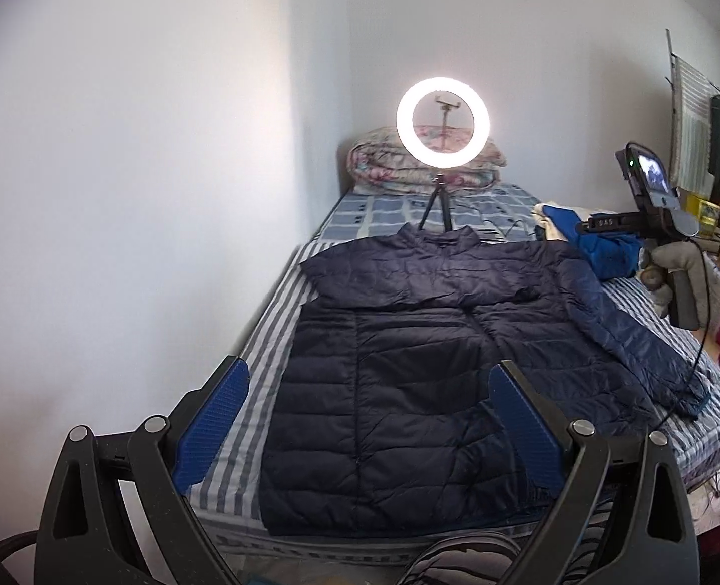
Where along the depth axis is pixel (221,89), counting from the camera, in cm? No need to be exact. about 39 centimetres
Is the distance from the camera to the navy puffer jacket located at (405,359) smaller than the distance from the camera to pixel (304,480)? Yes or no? no
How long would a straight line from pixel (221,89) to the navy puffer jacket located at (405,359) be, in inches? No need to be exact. about 21 inches
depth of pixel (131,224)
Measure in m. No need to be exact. about 0.27 metres
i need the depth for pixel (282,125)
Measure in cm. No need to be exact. about 67 centimetres
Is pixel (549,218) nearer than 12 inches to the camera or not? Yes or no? no
